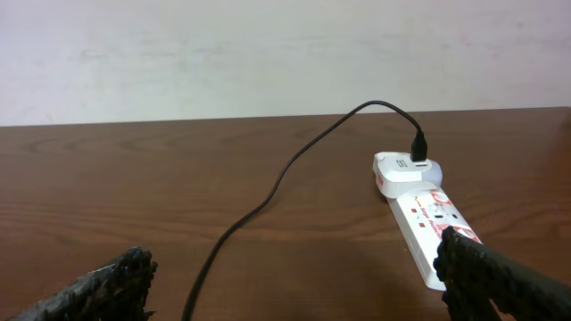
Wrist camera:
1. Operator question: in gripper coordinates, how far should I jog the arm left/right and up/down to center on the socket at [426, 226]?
right: 146 mm, down: 114 mm
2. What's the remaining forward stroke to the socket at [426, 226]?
about 168 mm
